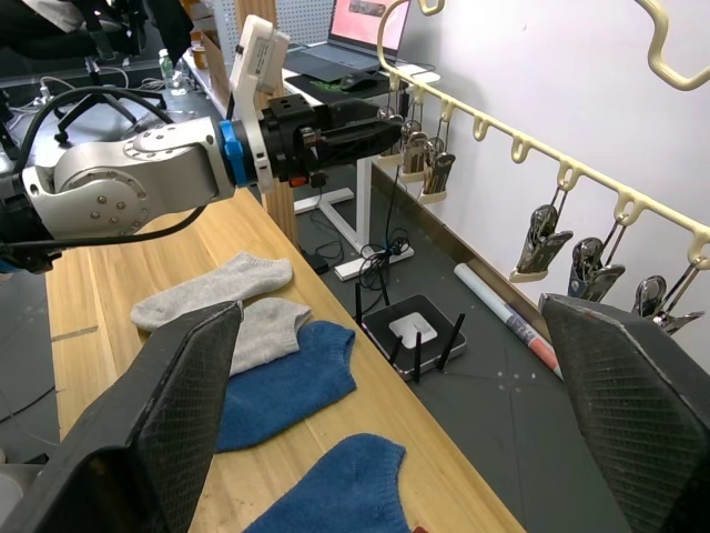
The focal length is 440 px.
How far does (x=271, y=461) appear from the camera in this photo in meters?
0.378

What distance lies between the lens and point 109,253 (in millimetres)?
589

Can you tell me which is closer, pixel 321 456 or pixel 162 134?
pixel 162 134

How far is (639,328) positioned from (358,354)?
39.8 cm

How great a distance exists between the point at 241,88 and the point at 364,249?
1.204 m

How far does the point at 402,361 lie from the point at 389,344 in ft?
0.195

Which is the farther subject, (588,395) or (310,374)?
(310,374)

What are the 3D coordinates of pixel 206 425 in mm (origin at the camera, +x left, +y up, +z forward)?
(28, -30, 81)

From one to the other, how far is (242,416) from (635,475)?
0.380m

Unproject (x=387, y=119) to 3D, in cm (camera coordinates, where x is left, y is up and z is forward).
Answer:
(-2.4, 10.9, 32.5)

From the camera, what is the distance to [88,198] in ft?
0.871

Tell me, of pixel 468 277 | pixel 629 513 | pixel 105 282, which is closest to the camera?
pixel 629 513

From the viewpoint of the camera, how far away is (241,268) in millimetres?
548

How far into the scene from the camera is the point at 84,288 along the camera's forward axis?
0.537m

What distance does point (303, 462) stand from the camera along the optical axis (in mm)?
377

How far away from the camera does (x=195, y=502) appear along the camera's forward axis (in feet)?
0.254

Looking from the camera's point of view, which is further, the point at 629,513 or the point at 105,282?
the point at 105,282

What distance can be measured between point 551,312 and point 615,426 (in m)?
0.030

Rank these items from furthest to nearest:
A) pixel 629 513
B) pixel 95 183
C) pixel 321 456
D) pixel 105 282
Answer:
pixel 105 282, pixel 321 456, pixel 95 183, pixel 629 513

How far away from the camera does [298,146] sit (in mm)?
307

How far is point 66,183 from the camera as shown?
26.3cm

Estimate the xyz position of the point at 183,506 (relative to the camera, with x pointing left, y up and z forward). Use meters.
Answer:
(0.029, -0.041, 0.072)

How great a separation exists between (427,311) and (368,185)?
0.438 metres
